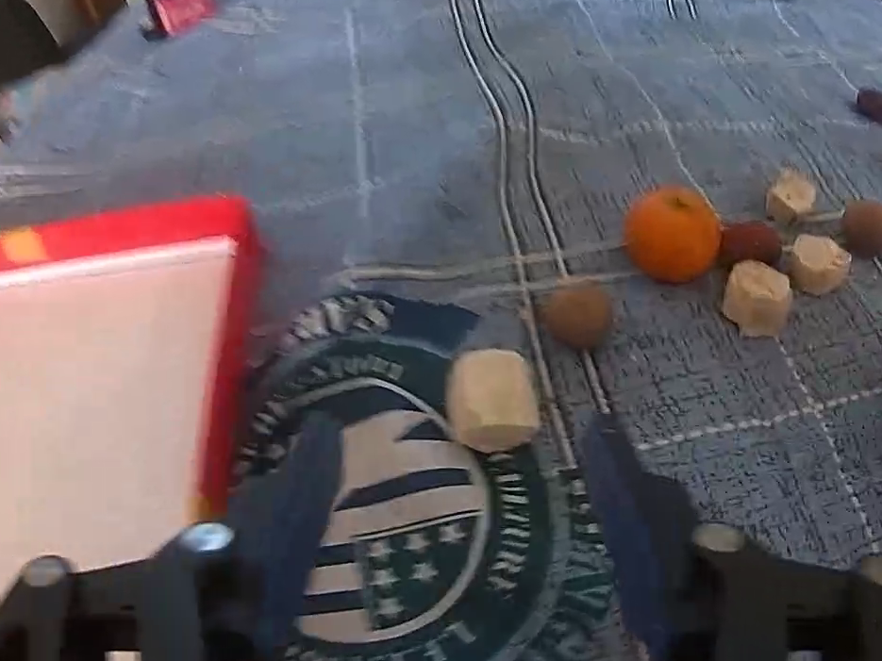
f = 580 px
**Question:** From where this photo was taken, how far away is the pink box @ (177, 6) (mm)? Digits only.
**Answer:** 385

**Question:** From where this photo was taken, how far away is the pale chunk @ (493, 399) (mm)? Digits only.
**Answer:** 159

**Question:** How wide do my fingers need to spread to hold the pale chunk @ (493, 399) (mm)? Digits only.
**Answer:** 26

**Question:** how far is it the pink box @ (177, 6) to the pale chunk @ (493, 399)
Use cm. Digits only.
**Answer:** 40.8

